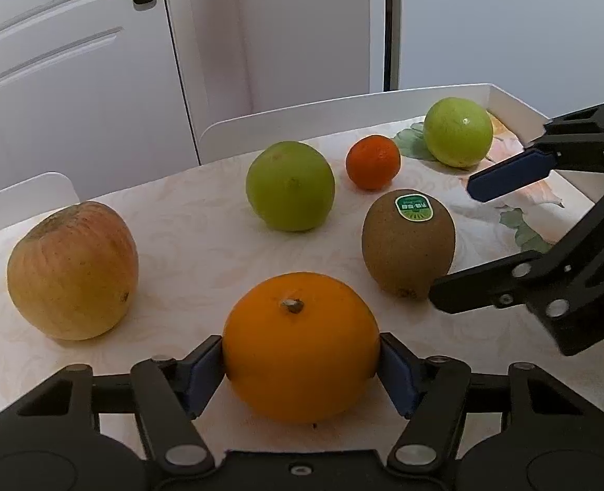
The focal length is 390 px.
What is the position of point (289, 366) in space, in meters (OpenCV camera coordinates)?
(-0.004, 0.038, 0.121)

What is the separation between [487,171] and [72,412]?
228 millimetres

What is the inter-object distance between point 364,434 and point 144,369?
9.5 cm

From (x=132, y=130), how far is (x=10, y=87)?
432 mm

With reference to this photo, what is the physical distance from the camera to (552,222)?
0.23m

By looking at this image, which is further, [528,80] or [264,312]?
[528,80]

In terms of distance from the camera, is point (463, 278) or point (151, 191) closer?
point (463, 278)

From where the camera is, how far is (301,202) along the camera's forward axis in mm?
217

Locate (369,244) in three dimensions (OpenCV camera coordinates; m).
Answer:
(0.034, 0.000, 0.194)

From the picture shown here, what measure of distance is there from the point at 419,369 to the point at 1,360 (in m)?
0.23

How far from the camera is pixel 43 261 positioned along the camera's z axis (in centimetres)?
14.9

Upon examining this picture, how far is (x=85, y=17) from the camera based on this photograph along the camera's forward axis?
810mm

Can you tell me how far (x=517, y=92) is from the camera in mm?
437

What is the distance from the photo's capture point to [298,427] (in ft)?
0.49

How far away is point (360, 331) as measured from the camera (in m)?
0.13

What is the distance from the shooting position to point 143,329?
0.624ft

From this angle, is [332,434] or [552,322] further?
[332,434]

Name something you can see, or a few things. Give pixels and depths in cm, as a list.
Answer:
- small tangerine [373,162]: 25.1 cm
- reddish-yellow apple [72,272]: 15.2 cm
- brown kiwi [409,243]: 17.9 cm
- large orange [302,347]: 12.1 cm
